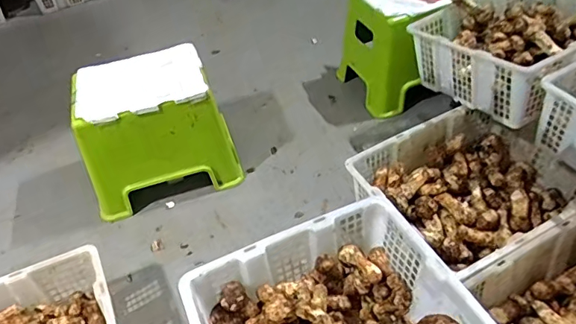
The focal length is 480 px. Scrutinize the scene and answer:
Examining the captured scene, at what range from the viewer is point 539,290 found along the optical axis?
0.880 meters

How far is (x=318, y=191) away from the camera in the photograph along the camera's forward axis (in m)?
1.194

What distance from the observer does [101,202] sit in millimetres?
1145

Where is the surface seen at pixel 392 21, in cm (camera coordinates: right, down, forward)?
(26.9, -36.1, 123.1)

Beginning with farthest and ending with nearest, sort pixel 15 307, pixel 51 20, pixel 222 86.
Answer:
1. pixel 51 20
2. pixel 222 86
3. pixel 15 307

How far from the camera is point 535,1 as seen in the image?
1346 mm

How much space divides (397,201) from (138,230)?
0.623 m

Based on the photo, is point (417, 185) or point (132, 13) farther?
point (132, 13)

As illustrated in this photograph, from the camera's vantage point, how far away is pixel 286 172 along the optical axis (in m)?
1.247

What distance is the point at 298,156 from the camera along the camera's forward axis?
1273mm

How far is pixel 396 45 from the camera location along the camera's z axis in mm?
1255

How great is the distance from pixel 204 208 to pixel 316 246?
0.496 metres

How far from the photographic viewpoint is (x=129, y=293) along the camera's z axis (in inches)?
40.42

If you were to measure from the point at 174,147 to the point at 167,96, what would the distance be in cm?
12.6

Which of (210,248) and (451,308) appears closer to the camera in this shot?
(451,308)

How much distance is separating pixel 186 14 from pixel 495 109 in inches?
54.09

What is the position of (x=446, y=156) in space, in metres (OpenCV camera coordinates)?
(0.361, -0.012, 1.096)

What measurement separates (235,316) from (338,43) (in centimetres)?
111.7

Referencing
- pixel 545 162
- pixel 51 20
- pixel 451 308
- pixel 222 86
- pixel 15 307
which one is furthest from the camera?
pixel 51 20

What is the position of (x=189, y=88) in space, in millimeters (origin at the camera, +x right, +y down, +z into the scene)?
(-222, -166, 1060)

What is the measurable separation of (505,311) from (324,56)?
3.368ft

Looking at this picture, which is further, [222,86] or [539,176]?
[222,86]

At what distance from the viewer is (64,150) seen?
1305 millimetres
